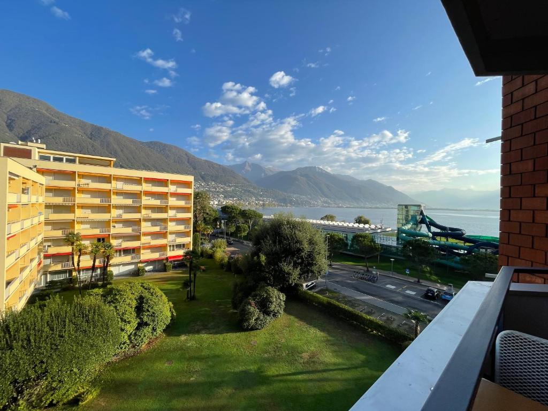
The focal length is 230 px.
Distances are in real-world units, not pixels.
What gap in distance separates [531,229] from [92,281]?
28.2 meters

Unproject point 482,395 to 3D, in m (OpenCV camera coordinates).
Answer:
(1.17, 1.06, 1.29)

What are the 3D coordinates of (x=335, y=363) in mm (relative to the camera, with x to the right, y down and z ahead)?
(2886, 7383, 10758)

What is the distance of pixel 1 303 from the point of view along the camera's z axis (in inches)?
415

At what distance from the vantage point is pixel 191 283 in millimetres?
19469

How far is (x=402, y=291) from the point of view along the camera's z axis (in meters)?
21.1

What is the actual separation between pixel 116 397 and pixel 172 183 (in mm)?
21624

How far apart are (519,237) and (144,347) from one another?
14.8 m

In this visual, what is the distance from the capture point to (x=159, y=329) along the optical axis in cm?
1211

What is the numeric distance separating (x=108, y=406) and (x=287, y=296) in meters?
12.6

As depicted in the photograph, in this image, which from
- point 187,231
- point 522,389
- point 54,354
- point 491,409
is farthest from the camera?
point 187,231

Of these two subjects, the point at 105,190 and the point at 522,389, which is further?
the point at 105,190

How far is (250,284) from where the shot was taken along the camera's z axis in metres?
16.7

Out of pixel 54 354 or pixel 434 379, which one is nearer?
pixel 434 379

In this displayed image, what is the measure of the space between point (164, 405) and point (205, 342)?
3806 mm

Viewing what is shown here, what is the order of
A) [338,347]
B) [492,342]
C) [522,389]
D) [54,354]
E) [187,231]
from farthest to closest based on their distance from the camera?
[187,231] > [338,347] > [54,354] > [522,389] > [492,342]

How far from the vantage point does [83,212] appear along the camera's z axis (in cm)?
2172

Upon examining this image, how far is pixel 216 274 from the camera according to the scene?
82.2 feet

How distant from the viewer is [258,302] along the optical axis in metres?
14.6

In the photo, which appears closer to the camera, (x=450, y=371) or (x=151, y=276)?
(x=450, y=371)

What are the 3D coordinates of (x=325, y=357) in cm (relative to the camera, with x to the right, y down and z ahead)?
(251, 736, 1118)

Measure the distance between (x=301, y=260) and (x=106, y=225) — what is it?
19.4 meters

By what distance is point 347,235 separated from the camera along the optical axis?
38.1 metres
